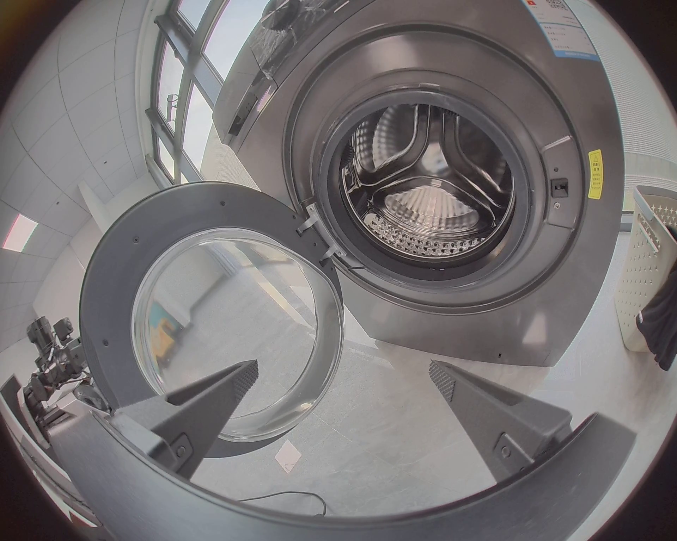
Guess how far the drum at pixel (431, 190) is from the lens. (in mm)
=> 455 mm
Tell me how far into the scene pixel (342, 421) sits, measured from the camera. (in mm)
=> 469 mm
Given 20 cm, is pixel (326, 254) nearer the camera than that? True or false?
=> False
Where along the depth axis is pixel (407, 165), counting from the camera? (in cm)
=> 44.4 cm
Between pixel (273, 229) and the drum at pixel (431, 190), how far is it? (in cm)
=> 43.2 cm
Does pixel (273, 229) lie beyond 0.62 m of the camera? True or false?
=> False
